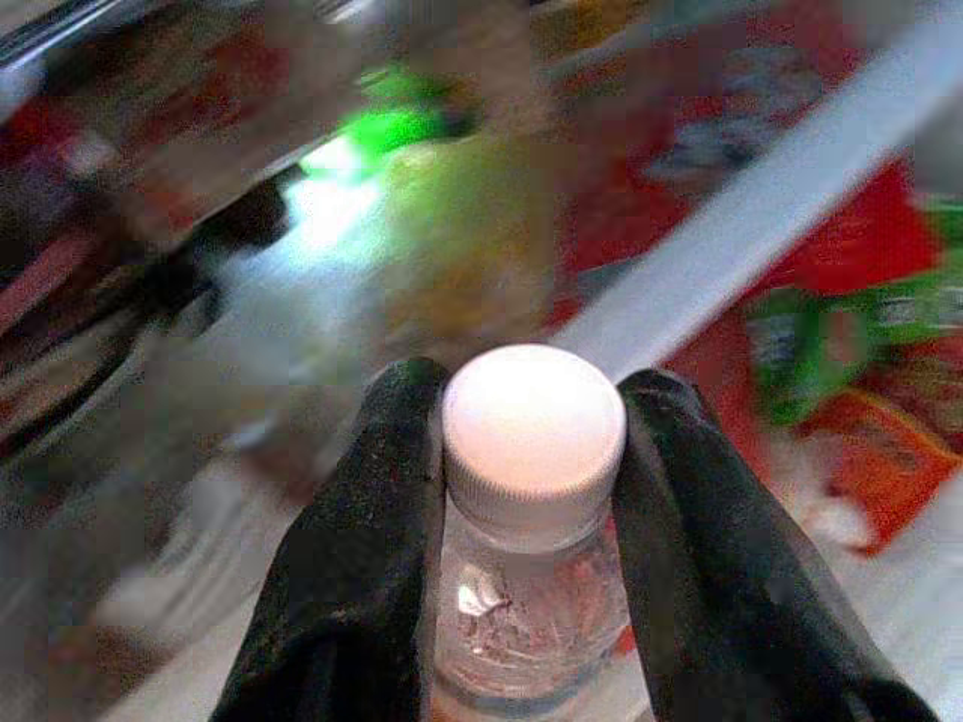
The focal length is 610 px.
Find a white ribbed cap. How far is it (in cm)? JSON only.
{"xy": [533, 417], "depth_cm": 8.6}
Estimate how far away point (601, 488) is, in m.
0.08
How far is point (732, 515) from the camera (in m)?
0.06
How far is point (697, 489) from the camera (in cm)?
6.8
